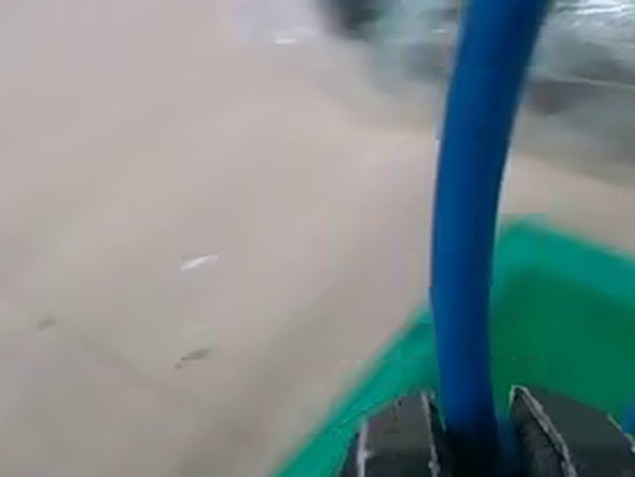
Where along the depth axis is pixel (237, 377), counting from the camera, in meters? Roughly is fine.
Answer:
0.31 meters
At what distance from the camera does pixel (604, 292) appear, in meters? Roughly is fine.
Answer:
0.22 meters
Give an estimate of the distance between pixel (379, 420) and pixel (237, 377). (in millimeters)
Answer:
230 millimeters
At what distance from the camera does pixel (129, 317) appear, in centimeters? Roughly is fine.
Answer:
36 centimeters
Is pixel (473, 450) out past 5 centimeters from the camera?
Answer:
yes
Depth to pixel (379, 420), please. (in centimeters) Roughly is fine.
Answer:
8 centimeters
